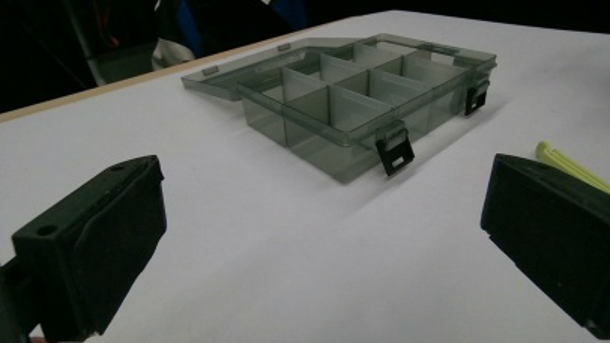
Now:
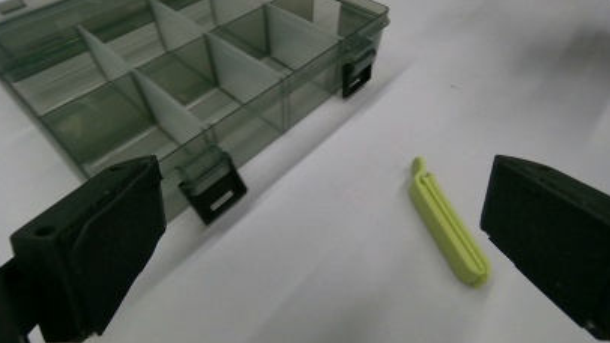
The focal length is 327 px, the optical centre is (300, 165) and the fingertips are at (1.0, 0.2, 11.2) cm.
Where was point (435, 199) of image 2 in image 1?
[566, 161]
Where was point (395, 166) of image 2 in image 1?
[521, 152]
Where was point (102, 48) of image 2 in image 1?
[303, 77]
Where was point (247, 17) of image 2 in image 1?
[391, 63]
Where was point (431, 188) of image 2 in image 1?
[560, 157]
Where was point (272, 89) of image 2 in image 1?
[429, 93]
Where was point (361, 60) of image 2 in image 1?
[481, 86]
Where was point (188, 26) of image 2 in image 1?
[352, 67]
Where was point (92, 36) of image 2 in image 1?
[295, 71]
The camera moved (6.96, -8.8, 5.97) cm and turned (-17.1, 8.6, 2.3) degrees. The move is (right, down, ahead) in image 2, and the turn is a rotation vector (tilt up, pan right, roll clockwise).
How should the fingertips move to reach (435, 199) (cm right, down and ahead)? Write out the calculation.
Match in image 1: (566, 161)
Lens distortion: small
With the camera's turn undone = (566, 161) rotated by (17.1, -8.6, -2.3) degrees = (501, 56)
Shift in y = 56 − 199 = -143 px
Pixels from centre = 56 − 165 = -109 px
Depth = (focal length × move down − pixels from centre × move ahead) / shift = (327 × (-8.8) − (-109) × 5.97) / (-143) = (-2877.6 − (-650.73)) / (-143) = -2226.87 / (-143) = 15.6 cm
Right of the camera = (x − centre x) × depth / focal length = (435 − 300) × 15.6 / 327 = 6.4 cm
Down from the camera = (y − centre y) × depth / focal length = (199 − 165) × 15.6 / 327 = 1.6 cm
From the fingertips = (right, down, depth) − fingertips = (6.4, 1.6, 15.6) − (1.0, 0.2, 11.2) = (5.4, 1.4, 4.4) cm
Between the fingers? no
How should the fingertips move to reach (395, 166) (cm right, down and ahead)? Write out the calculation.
Match in image 1: (521, 152)
Lens distortion: small
With the camera's turn undone = (521, 152) rotated by (17.1, -8.6, -2.3) degrees = (463, 48)
Shift in y = 48 − 166 = -118 px
Pixels from centre = 48 − 165 = -117 px
Depth = (focal length × move down − pixels from centre × move ahead) / shift = (327 × (-8.8) − (-117) × 5.97) / (-118) = (-2877.6 − (-698.49)) / (-118) = -2179.11 / (-118) = 18.5 cm
Right of the camera = (x − centre x) × depth / focal length = (395 − 300) × 18.5 / 327 = 5.4 cm
Down from the camera = (y − centre y) × depth / focal length = (166 − 165) × 18.5 / 327 = 0.1 cm
From the fingertips = (right, down, depth) − fingertips = (5.4, 0.1, 18.5) − (1.0, 0.2, 11.2) = (4.4, -0.1, 7.3) cm
Between the fingers? no
